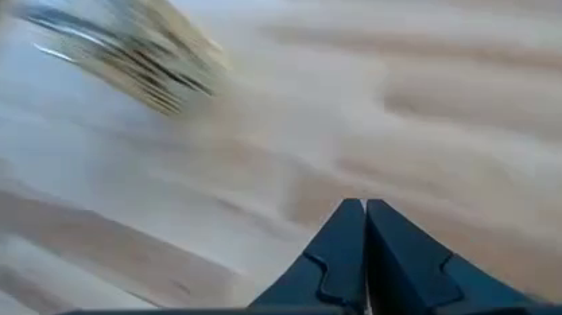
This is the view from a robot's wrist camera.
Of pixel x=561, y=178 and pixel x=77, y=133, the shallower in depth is pixel x=561, y=178.
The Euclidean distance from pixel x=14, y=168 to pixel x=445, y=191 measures 39.3 centimetres.
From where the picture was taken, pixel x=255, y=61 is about 35.8 centimetres away.
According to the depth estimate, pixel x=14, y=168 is 43.9 centimetres from the camera.
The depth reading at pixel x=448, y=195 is 26.2 centimetres.
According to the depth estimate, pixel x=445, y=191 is 26.4 centimetres from the camera.
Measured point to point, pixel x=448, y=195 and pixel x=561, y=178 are 6.5 centimetres apart.
